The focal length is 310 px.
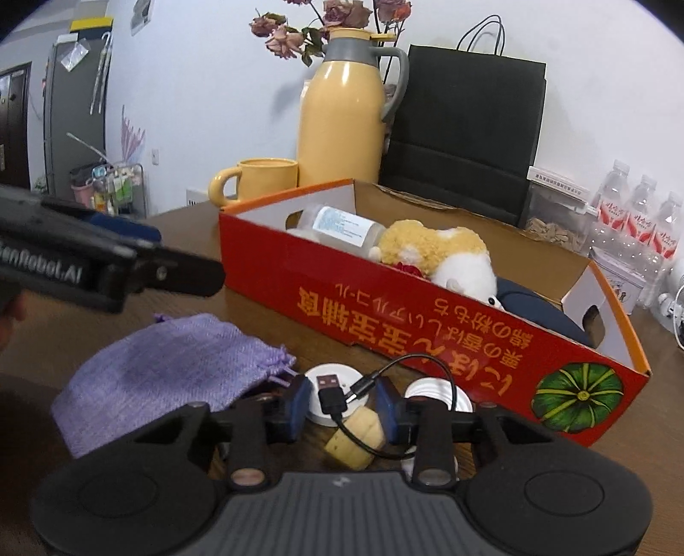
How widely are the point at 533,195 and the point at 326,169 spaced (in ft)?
1.044

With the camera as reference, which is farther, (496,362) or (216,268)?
(496,362)

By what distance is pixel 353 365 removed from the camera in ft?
0.680

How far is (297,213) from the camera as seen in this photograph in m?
0.316

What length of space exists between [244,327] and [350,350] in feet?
0.261

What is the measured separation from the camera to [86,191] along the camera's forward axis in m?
1.432

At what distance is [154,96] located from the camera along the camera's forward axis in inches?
44.05

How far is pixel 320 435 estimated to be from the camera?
15.9cm

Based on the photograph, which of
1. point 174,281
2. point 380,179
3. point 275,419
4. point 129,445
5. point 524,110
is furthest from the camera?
point 380,179

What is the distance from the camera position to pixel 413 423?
92 mm

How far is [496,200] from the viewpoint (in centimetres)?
44.2

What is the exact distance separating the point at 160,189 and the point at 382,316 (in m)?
1.606

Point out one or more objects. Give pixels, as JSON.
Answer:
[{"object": "cork", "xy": [365, 424]}, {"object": "coiled black USB cable", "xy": [334, 393]}]

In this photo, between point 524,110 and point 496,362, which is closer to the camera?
point 496,362

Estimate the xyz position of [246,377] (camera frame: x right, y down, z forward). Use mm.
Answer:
(-49, 36, 158)

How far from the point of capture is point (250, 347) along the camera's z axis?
7.12 inches

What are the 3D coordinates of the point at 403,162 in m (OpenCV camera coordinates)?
(0.110, -0.260, 0.517)

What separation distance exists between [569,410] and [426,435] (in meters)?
0.143
